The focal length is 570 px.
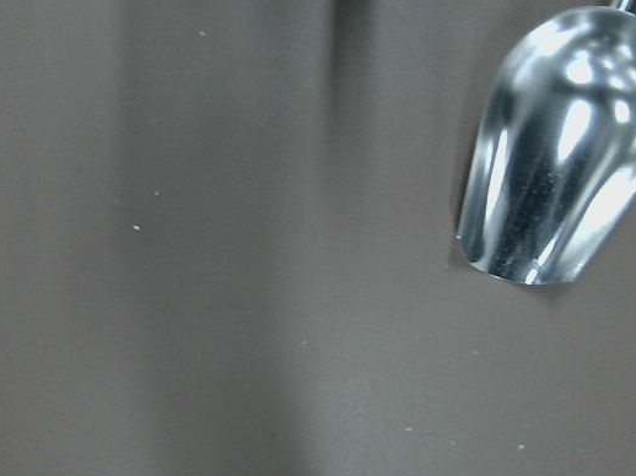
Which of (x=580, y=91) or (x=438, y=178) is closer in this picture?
(x=580, y=91)

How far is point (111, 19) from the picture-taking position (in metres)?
0.331

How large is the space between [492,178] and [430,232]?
4.7 centimetres

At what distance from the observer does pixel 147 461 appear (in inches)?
13.21

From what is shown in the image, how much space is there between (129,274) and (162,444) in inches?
4.05

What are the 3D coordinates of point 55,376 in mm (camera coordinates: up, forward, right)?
(-82, 336, -154)

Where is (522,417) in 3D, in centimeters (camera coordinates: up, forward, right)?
(-10.5, 32.7, 11.9)

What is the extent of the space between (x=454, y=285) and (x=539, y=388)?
7.8 centimetres

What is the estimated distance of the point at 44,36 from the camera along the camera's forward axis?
0.332m

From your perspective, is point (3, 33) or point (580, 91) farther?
point (3, 33)

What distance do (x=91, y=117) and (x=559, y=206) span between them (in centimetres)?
26.7

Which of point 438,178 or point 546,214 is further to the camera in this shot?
point 438,178

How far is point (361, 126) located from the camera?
1.070 feet

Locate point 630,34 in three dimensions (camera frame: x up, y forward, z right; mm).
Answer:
(101, 281, 156)

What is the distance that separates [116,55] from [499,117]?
21.7 centimetres

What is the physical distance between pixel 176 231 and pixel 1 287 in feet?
0.355

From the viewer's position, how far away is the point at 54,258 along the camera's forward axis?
33.5 centimetres

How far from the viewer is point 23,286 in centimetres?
33.6

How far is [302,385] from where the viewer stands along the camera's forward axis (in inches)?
13.04

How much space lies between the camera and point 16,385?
337mm

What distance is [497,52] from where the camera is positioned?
322 millimetres
